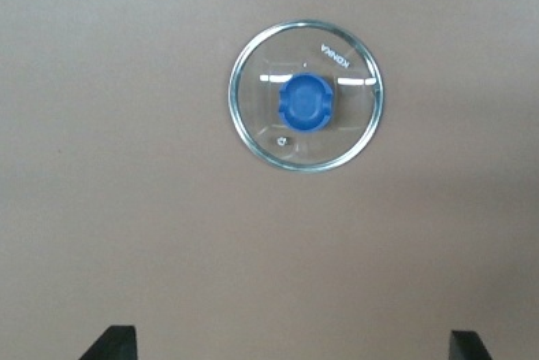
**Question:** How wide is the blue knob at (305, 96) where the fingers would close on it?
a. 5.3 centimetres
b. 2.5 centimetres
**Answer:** a. 5.3 centimetres

